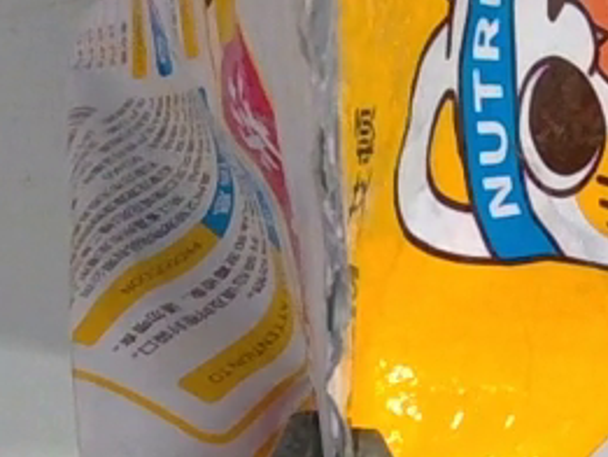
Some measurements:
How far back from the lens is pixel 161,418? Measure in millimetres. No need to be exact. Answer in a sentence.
Pixel 161,418 lies at roughly 180 mm from the camera.
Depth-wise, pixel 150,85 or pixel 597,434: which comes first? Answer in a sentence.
Measured from the camera, the closer of pixel 150,85 and pixel 597,434 is pixel 597,434.
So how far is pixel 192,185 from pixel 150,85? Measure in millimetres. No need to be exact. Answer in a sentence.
The distance of pixel 192,185 from pixel 150,85 is about 36 mm.
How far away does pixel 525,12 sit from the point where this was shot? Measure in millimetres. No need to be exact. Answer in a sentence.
Pixel 525,12 is at a depth of 184 mm.
